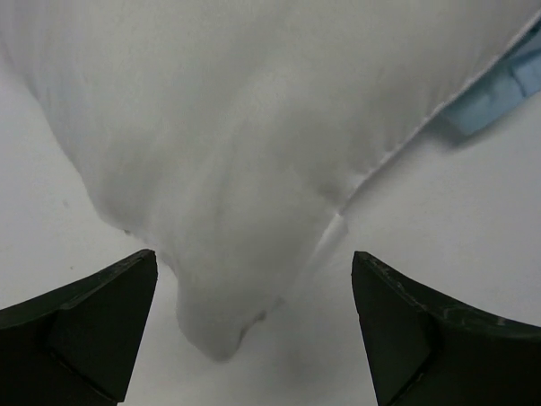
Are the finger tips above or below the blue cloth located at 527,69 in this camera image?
Below.
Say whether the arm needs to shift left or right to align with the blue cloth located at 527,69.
Right.
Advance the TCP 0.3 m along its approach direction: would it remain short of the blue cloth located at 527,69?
No.
